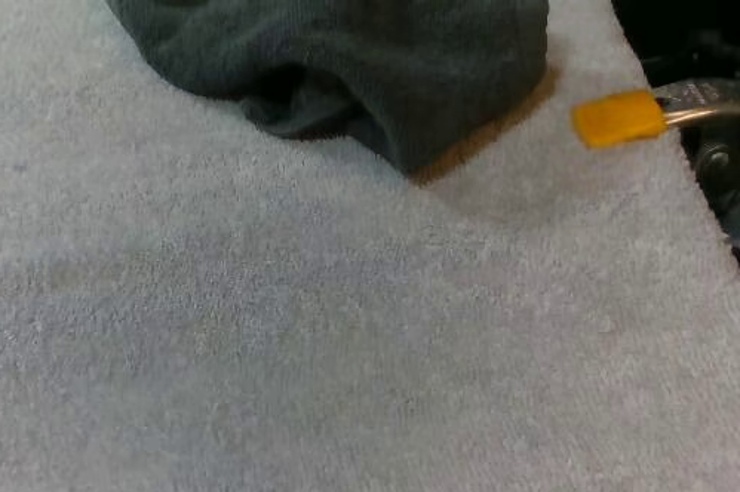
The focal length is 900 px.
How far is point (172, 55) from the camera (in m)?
0.464
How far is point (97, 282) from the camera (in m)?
0.393
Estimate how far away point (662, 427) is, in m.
0.305
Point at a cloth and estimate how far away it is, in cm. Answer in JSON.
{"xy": [405, 74], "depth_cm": 38.2}
